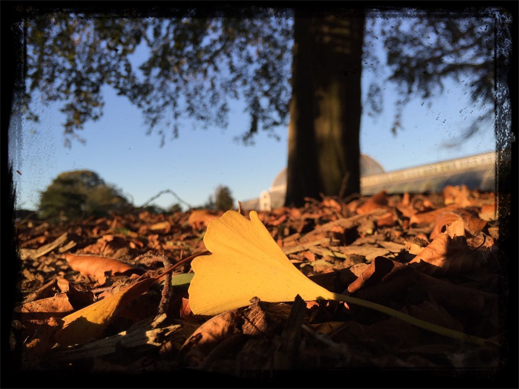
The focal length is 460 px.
- How far is the yellow ginkgo leaf at (263, 275) to the green stem at (414, 321)? I need it in m. Round it. Tell me briefly.
- Approximately 0.05m.
- For this image, determine the depth of the green stem at (414, 321). I need it in m. Round it. Tell me briefly.
- 0.15m, roughly.
- Let me know the depth of the yellow ginkgo leaf at (263, 275). I need it in m. Round it. Tell me briefly.
- Somewhere near 0.16m.
- The surface at (389, 299) — depth? I need it in m. Round it. Answer in a sentence.
- That's 0.17m.
- Which of the surface at (462, 259) and the surface at (227, 324) is at the front, depth-wise? Answer in a sentence.
- The surface at (227, 324) is the nearer one.
- What is the depth value of the surface at (22, 308)? I need it in m. Round it. Answer in a sentence.
- The camera is 0.18m from the surface at (22, 308).
